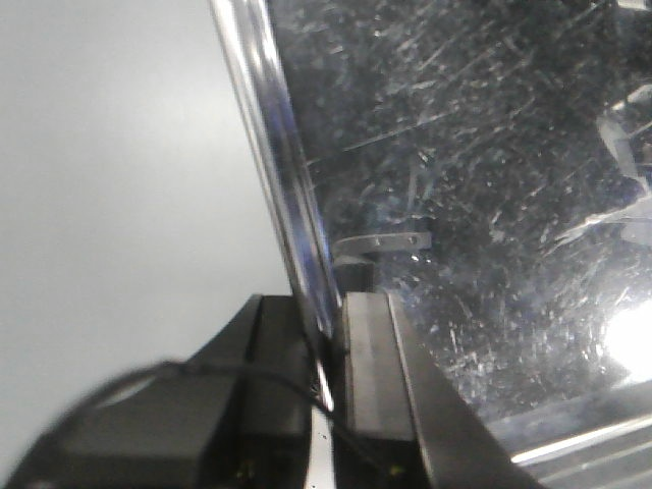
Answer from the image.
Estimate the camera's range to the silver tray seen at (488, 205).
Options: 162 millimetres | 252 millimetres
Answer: 162 millimetres
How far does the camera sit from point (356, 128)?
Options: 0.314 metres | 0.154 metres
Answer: 0.154 metres
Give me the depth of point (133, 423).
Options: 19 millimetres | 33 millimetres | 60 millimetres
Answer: 60 millimetres
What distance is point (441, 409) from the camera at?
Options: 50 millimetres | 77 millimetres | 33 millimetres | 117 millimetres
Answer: 77 millimetres
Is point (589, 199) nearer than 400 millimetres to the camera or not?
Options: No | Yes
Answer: Yes
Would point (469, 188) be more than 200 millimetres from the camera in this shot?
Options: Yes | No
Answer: No
